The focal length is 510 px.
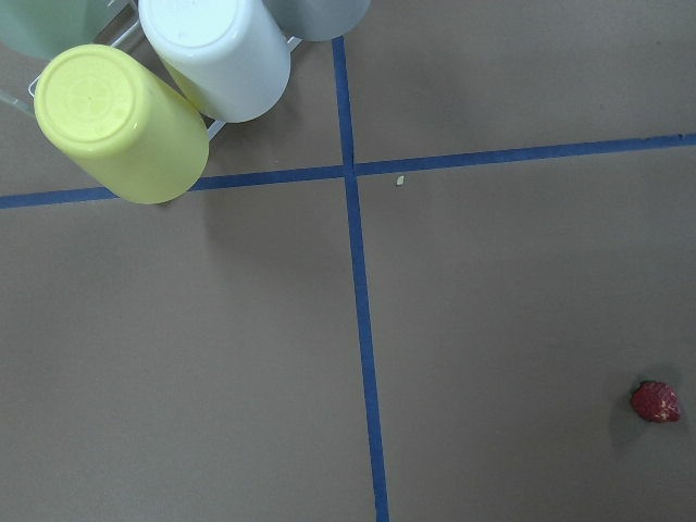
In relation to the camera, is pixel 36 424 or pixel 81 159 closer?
pixel 81 159

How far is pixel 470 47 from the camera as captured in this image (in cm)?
40.7

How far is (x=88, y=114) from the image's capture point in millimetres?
243

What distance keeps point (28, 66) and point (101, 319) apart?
0.702 feet

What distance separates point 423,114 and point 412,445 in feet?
0.851

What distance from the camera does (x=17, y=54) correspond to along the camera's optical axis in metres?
0.409

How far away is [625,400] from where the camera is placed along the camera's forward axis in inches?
15.35

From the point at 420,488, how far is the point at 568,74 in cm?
34.7

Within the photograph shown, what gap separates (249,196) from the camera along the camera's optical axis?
1.316 ft

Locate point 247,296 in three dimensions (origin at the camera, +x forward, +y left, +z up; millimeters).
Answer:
(397, 79, -25)

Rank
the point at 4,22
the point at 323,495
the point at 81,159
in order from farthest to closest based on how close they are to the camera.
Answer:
the point at 323,495 > the point at 4,22 > the point at 81,159

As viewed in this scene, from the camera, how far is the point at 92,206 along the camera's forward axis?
40.1 centimetres

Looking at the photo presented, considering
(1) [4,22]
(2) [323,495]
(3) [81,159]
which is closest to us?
(3) [81,159]

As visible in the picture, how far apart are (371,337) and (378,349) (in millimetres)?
11

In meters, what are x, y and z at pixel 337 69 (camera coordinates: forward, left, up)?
(0.407, 0.009, 0.157)

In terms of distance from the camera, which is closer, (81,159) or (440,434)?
(81,159)

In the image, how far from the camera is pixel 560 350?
39.3cm

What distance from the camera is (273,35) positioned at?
0.285 metres

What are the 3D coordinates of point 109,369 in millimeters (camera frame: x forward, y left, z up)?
(394, 186, -82)

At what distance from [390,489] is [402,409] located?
6.2 centimetres

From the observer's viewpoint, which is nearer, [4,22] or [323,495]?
[4,22]

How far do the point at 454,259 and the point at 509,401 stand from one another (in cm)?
11.8

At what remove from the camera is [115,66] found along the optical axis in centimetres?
24.5
